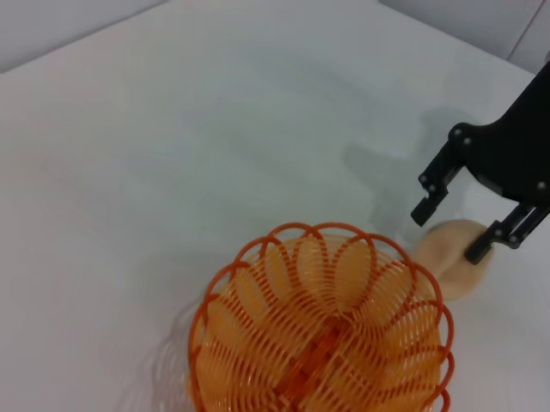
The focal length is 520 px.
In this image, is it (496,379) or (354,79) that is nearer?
(496,379)

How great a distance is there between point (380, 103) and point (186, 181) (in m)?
0.28

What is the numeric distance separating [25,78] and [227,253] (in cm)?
23.5

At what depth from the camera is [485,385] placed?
1.152ft

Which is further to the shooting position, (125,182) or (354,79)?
(354,79)

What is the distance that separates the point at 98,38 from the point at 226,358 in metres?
0.37

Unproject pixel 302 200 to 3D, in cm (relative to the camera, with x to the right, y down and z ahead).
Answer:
(2.8, -0.7, 43.3)

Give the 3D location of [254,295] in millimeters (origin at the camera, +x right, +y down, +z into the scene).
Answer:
(-8, 51, 304)

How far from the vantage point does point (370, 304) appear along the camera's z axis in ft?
1.10

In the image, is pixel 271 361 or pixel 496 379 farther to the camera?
pixel 496 379

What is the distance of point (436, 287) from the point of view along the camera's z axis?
0.33m

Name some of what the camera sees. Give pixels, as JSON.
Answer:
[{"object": "pastry", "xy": [455, 267]}]

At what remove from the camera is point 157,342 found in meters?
0.30

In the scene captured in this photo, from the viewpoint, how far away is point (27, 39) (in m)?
0.46

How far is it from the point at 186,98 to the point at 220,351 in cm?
28.1

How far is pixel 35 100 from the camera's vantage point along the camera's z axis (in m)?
0.42

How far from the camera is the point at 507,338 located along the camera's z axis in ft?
1.28

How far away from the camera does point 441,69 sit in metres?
0.72
